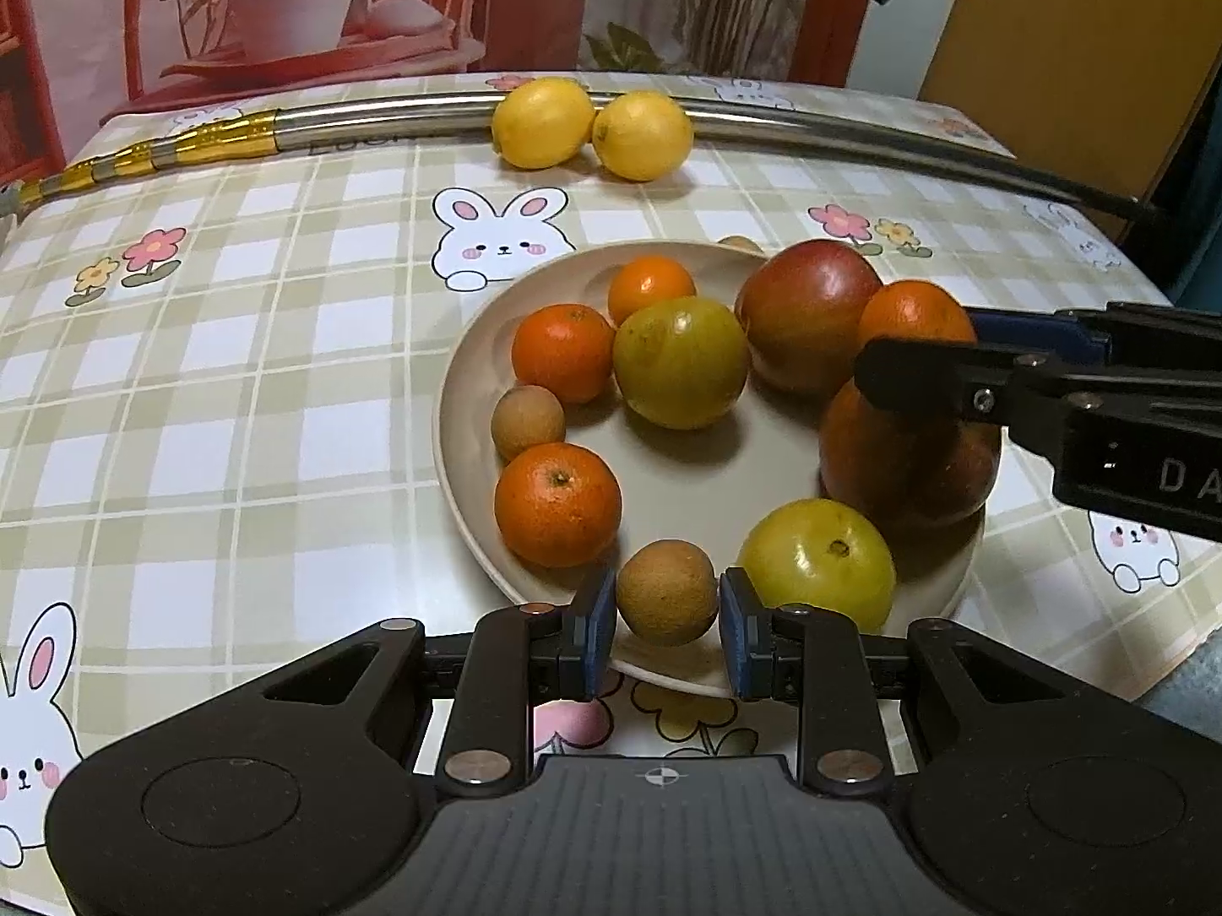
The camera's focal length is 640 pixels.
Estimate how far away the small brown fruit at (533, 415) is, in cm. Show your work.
Real span ≈ 2.4 cm
Edge pixels: (491, 432), (560, 406)
Span in pixels = √((560 - 491)² + (432 - 406)²) = 74 px
Distance from the camera = focal length × real span / span in pixels = 640 × 2.4 / 74 = 20.8 cm
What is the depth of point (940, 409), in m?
0.138
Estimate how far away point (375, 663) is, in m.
0.084
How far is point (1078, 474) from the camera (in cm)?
9.8
